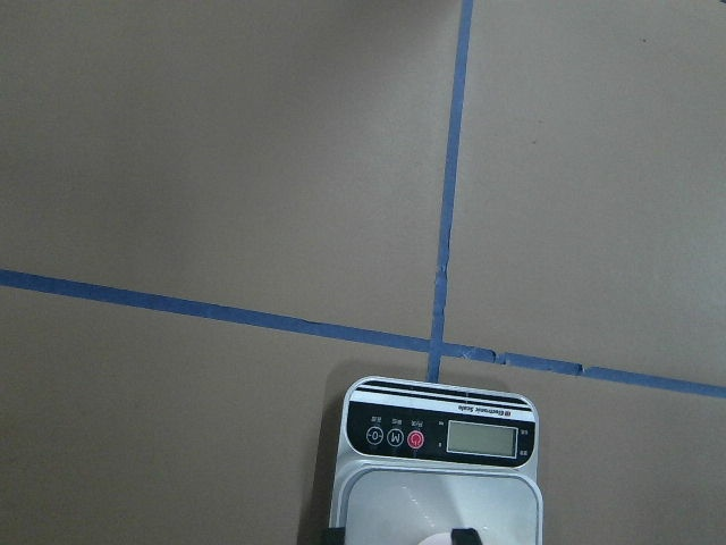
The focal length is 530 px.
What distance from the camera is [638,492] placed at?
16.63 inches

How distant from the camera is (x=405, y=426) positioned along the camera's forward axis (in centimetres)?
36.0

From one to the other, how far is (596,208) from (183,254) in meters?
0.342

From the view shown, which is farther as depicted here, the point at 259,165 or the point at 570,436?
the point at 570,436

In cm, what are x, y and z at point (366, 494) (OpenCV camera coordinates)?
(0.2, 13.9, 33.4)

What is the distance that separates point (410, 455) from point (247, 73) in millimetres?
299

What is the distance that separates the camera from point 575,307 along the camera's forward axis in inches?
17.13

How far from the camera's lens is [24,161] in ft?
1.118

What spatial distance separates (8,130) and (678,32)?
590 millimetres

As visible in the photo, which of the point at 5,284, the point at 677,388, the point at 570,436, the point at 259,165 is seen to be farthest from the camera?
the point at 677,388

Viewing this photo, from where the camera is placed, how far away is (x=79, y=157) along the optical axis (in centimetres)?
35.0

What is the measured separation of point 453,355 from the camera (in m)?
0.399

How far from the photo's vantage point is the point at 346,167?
401mm

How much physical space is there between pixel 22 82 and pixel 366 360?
0.299m

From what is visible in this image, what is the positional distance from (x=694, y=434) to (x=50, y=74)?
569mm

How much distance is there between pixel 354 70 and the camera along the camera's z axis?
1.366 ft

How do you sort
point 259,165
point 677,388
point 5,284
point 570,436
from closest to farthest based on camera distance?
point 5,284 → point 259,165 → point 570,436 → point 677,388

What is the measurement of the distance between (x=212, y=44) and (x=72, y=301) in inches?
8.17

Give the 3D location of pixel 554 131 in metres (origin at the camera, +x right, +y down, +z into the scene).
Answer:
(0.166, -0.126, 0.459)

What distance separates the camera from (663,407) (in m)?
0.442

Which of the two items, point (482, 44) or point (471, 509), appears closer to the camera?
point (471, 509)

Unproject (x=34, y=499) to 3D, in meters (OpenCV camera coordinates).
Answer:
(-0.195, 0.133, 0.312)

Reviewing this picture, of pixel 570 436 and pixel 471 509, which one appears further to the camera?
pixel 570 436
